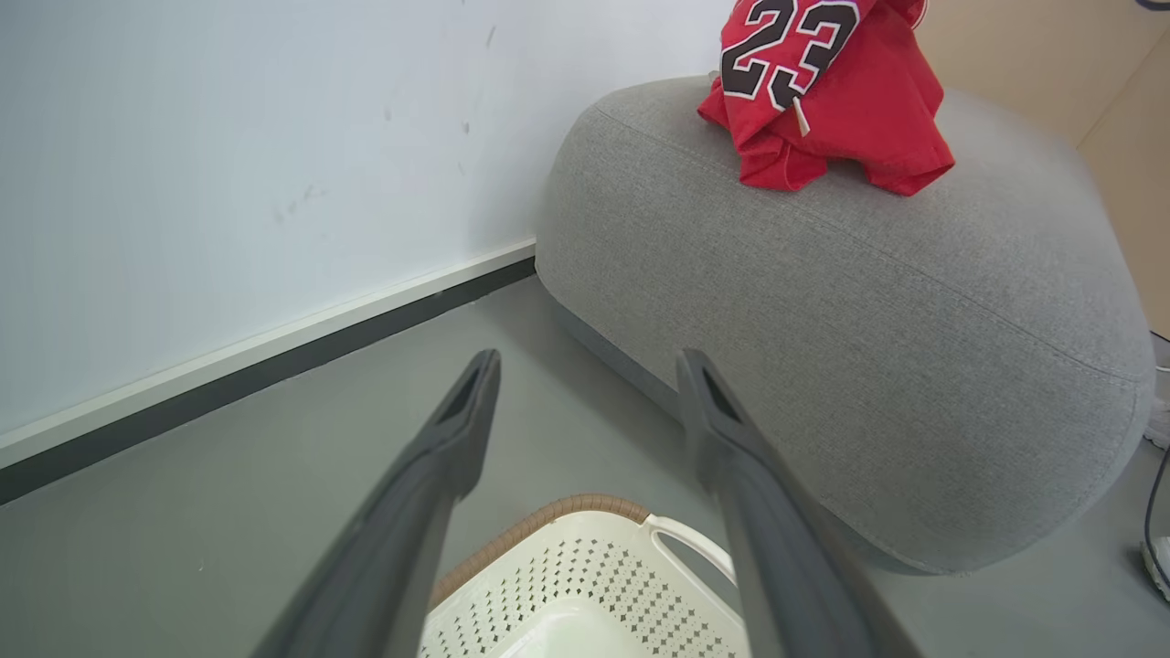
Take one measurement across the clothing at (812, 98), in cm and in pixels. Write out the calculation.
Real size: about 17.5 cm
Endpoints: (705, 98), (942, 98)
Size in the image = 942 - 705 = 237 px
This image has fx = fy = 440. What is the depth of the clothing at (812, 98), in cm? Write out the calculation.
Distance = focal length * real size / size in the image = 440 * 17.5 / 237 = 32.5 cm
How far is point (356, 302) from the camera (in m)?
0.505
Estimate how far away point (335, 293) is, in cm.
48.2
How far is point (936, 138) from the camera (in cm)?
30.1
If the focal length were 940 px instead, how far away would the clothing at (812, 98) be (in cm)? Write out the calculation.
Distance = focal length * real size / size in the image = 940 * 17.5 / 237 = 69.4 cm
